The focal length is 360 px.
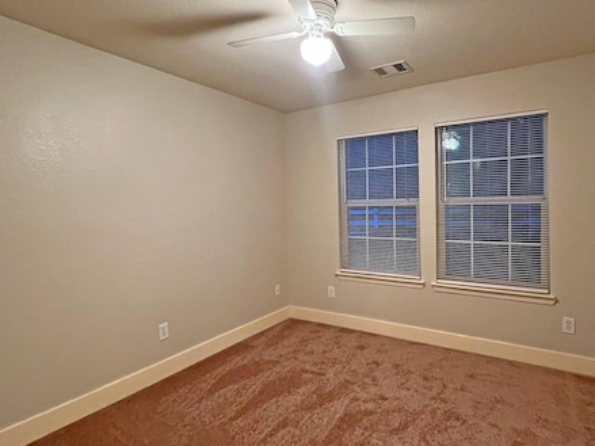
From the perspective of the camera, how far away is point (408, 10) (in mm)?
1925

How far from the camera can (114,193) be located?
8.44 feet

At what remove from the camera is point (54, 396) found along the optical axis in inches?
89.9

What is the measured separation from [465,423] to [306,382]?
1.09 meters

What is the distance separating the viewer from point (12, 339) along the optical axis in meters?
2.13

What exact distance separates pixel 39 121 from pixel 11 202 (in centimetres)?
50

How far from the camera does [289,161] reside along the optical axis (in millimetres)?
4068

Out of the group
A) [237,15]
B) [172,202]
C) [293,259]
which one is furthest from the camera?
[293,259]

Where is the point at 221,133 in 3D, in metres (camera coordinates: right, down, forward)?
(-0.68, -0.82, 3.33)

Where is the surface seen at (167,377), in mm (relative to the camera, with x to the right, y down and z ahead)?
(-984, 1182, 2859)

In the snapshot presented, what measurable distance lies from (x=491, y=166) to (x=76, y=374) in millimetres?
3411

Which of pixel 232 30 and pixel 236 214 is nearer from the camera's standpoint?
pixel 232 30

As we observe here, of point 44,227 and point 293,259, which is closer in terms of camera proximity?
point 44,227

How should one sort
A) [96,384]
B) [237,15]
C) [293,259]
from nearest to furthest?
[237,15], [96,384], [293,259]

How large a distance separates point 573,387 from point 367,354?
147cm

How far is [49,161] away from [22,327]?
96 cm

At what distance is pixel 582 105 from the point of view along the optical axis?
2463mm

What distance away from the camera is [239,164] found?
11.5 ft

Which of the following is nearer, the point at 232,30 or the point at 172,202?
the point at 232,30

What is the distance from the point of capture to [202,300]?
317 cm

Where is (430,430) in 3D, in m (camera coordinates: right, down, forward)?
(0.77, 1.19, 2.04)

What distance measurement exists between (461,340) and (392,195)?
1.46 metres

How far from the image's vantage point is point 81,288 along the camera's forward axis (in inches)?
95.1
